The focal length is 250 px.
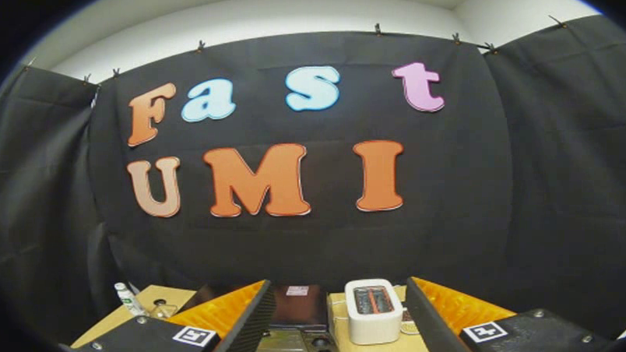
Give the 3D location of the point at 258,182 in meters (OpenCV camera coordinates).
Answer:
(-0.188, 0.024, 0.869)

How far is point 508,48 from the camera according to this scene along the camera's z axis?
74.3 centimetres

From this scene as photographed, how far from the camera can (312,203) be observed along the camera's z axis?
86.0cm

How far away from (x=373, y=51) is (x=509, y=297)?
1.299 m

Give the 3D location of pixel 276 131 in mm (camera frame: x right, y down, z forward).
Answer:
(-128, -180, 875)

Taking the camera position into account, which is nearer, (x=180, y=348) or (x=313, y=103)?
(x=180, y=348)

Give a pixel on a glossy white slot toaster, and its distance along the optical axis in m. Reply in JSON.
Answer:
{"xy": [373, 311], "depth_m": 0.470}

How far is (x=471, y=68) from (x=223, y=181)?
111.3 cm

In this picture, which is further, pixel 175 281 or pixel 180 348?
pixel 175 281

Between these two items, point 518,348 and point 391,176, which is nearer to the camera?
point 518,348

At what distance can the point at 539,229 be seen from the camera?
662 mm

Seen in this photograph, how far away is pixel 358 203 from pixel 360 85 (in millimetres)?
486

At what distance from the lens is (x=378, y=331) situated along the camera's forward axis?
1.423ft

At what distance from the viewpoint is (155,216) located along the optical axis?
2.979 feet

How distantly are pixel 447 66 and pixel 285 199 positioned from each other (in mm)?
882

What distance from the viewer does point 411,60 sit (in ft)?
2.810

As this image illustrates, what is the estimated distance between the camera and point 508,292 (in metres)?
0.728

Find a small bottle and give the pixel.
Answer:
(128, 297)

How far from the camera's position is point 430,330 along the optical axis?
0.089m
